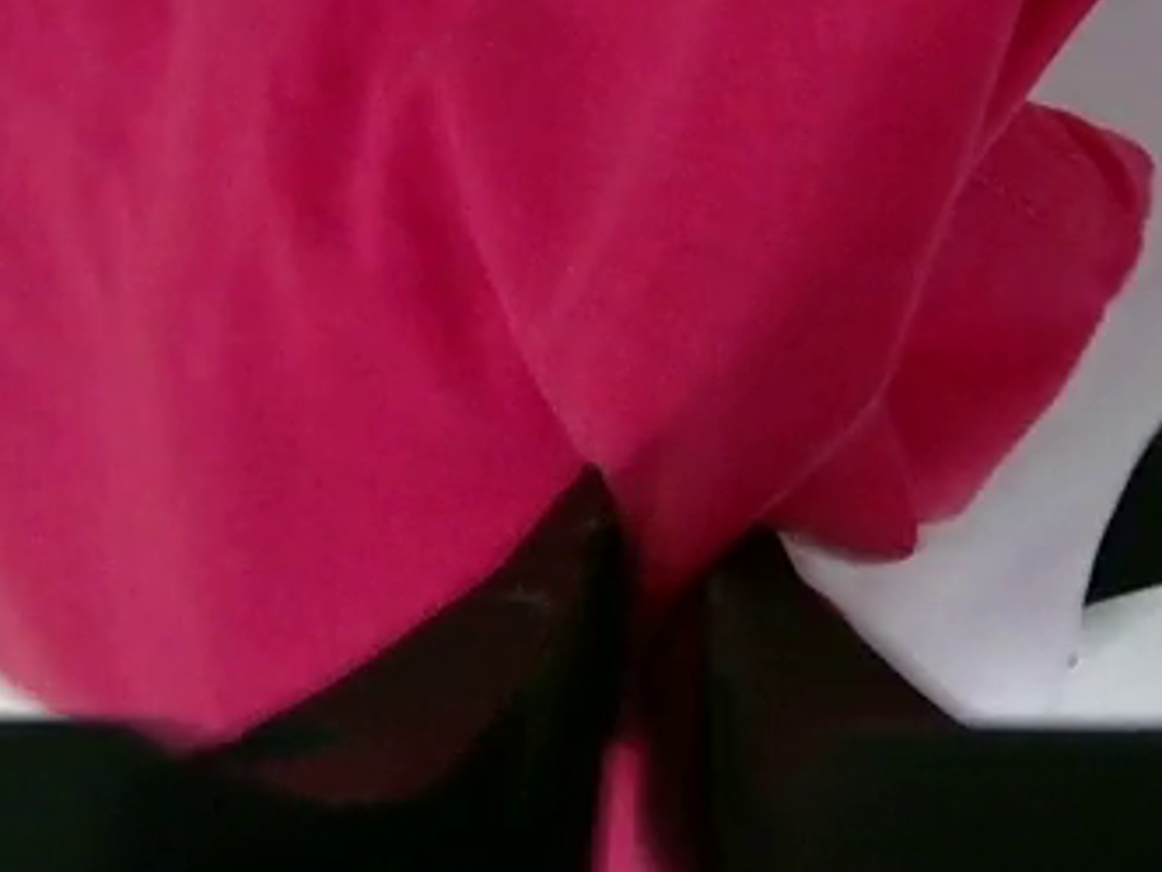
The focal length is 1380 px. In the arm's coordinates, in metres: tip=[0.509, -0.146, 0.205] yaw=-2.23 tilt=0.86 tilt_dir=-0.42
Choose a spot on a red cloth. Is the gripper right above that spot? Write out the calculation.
Red cloth: pixel (327, 162)
Spot straight below the gripper: (907, 358)
Offset right in the image ≈ -0.044 m
Offset up in the image ≈ 0.036 m
Image right, in the arm's axes = (cos(yaw), sin(yaw)) = (cos(-2.23), sin(-2.23)) = (-0.612, -0.790)
Image up, in the arm's axes = (-sin(yaw), cos(yaw)) = (0.790, -0.612)
Move = offset right · image right + offset up · image up = -0.044 · (-0.612, -0.790) + 0.036 · (0.790, -0.612) = (0.055, 0.013) m
New position = tip + move = (0.509, -0.146) + (0.055, 0.013) = (0.564, -0.133) m
Distance to move = √(0.055² + 0.013²) = 0.057 m
Lined up (within 0.02 m)? 0.057 ≥ 0.02, so no
